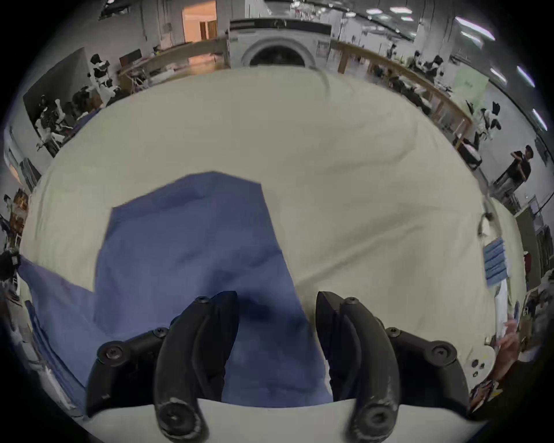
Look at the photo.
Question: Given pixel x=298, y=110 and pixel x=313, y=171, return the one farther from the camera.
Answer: pixel x=298, y=110

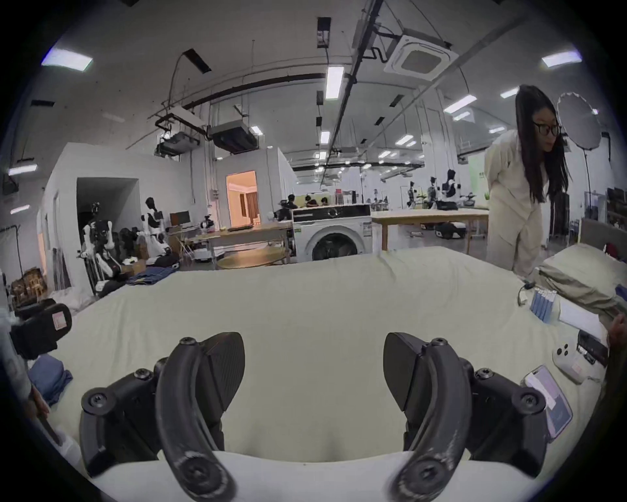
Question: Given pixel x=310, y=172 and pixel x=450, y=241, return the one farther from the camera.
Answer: pixel x=310, y=172

